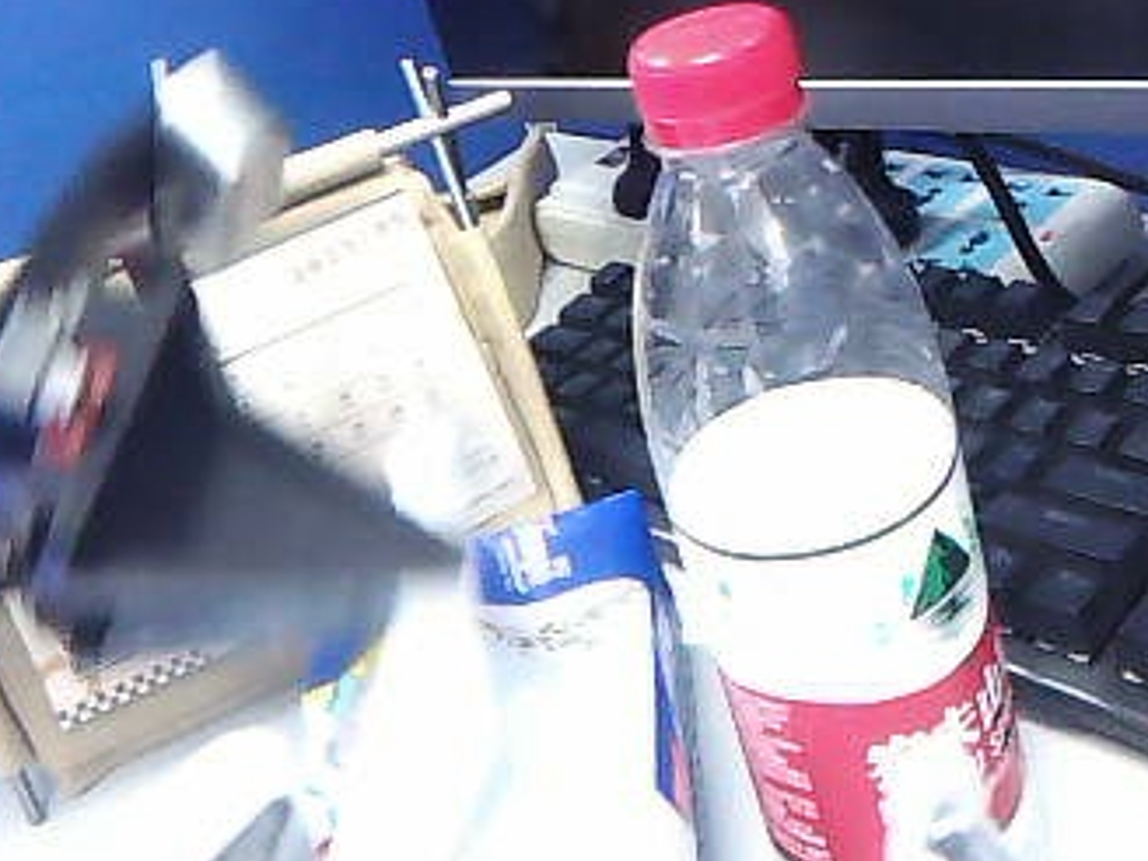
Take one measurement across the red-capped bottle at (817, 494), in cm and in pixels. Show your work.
Actual size ≈ 16.5 cm
Endpoints: (703, 13), (885, 779)
Apparent size = √((885 − 703)² + (779 − 13)²) = 787 px
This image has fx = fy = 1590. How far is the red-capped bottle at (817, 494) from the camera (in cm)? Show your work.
Distance = focal length × actual size / apparent size = 1590 × 16.5 / 787 = 33.3 cm
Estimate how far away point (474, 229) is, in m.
0.54
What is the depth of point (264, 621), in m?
0.34
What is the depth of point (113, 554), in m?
0.32
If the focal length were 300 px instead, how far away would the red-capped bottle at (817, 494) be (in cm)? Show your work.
Distance = focal length × actual size / apparent size = 300 × 16.5 / 787 = 6.3 cm
